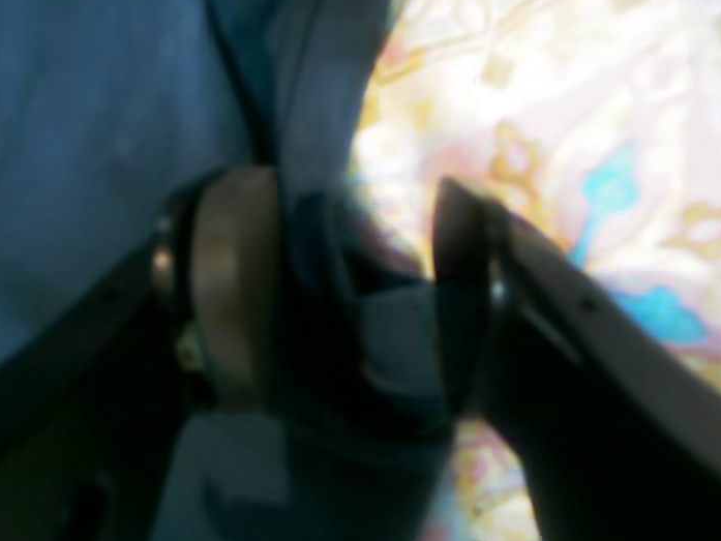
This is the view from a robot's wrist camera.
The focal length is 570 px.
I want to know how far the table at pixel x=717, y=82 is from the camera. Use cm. roughly 12.5 cm
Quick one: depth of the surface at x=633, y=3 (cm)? roughly 12.8 cm
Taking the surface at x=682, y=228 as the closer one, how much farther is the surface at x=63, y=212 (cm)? roughly 2.4 cm
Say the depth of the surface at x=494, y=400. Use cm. roughly 9.7 cm
